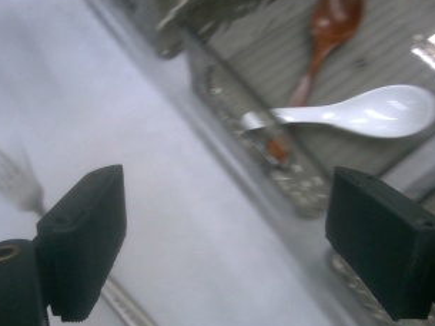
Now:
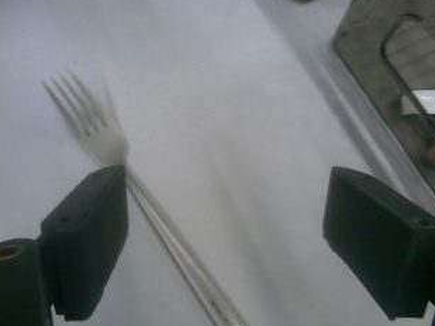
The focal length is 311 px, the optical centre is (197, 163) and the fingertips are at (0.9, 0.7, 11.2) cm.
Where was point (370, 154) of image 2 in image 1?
[227, 164]
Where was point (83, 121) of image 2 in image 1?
[4, 179]
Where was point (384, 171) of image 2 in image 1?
[239, 175]
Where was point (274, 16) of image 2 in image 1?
[148, 72]
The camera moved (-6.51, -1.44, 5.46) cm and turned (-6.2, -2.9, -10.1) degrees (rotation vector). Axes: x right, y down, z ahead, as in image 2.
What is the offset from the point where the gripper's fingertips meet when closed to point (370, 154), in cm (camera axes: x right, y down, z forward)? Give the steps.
Same point in image 1: (227, 164)
Lens distortion: small
With the camera's turn undone = (227, 164) rotated by (6.2, 2.9, 10.1) degrees = (245, 137)
Disparity in x = 245 - 370 = -125 px
Pixels from centre = 245 - 197 = 48 px
Depth = (focal length × move right - pixels from centre × move ahead) / disparity = (311 × (-6.51) - 48 × 5.46) / (-125) = (-2024.61 - 262.08) / (-125) = -2286.69 / (-125) = 18.3 cm
Right of the camera = (x - centre x) × depth / focal length = (370 - 197) × 18.3 / 311 = 10.2 cm
Down from the camera = (y - centre y) × depth / focal length = (154 - 163) × 18.3 / 311 = -0.5 cm
Offset = (right, down, depth) - fingertips = (10.2, -0.5, 18.3) - (0.9, 0.7, 11.2) = (9.3, -1.2, 7.1) cm
Would closing now pinch that exact spot? no
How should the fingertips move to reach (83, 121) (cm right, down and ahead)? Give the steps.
Same point in image 1: (4, 179)
Lens distortion: small
With the camera's turn undone = (4, 179) rotated by (6.2, 2.9, 10.1) degrees = (27, 114)
Disparity in x = 27 - 83 = -56 px
Pixels from centre = 27 - 197 = -170 px
Depth = (focal length × move right - pixels from centre × move ahead) / disparity = (311 × (-6.51) - (-170) × 5.46) / (-56) = (-2024.61 - (-928.2)) / (-56) = -1096.41 / (-56) = 19.6 cm
Right of the camera = (x - centre x) × depth / focal length = (83 - 197) × 19.6 / 311 = -7.2 cm
Down from the camera = (y - centre y) × depth / focal length = (121 - 163) × 19.6 / 311 = -2.6 cm
Offset = (right, down, depth) - fingertips = (-7.2, -2.6, 19.6) - (0.9, 0.7, 11.2) = (-8.1, -3.3, 8.4) cm
Would closing now pinch that exact spot? no
